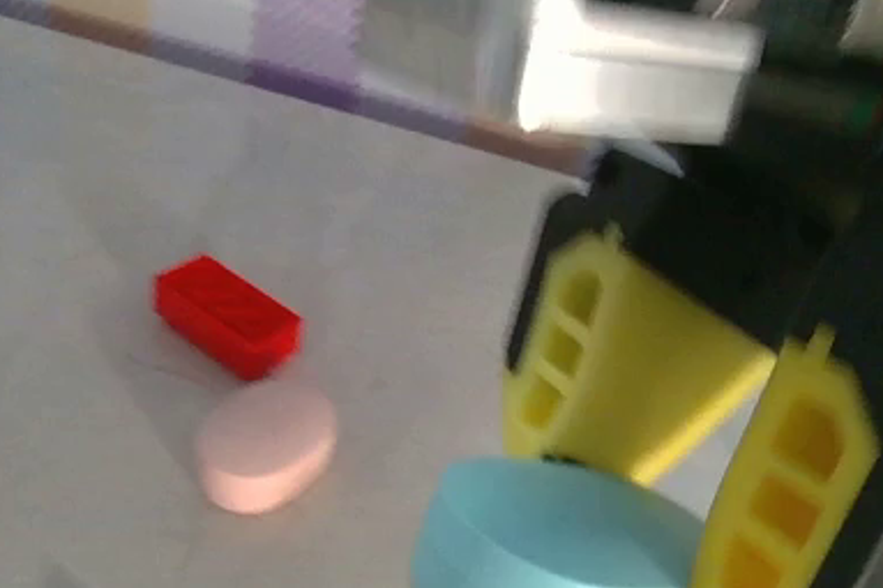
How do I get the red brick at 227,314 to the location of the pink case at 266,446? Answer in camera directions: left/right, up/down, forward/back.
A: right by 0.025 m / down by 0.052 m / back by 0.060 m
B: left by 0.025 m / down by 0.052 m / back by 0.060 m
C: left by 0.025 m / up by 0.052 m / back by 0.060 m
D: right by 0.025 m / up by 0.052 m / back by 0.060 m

A

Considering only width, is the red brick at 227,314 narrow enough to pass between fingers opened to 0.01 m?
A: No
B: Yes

A

